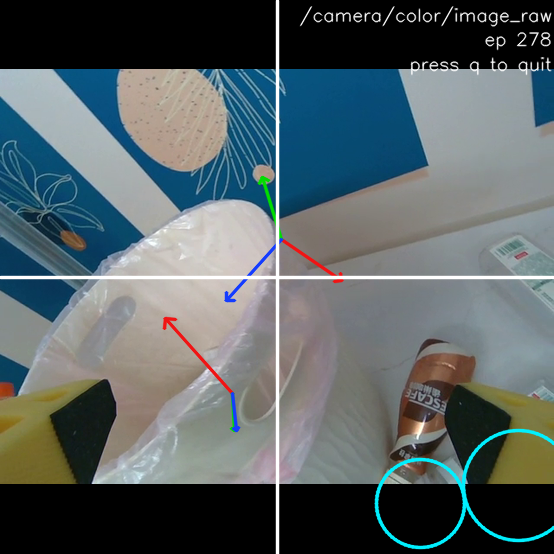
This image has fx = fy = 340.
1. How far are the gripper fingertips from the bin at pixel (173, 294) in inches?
It's 12.8in.
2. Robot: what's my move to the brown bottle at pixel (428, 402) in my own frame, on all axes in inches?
The brown bottle at pixel (428, 402) is 6.0in right, 7.7in down and 7.2in forward.
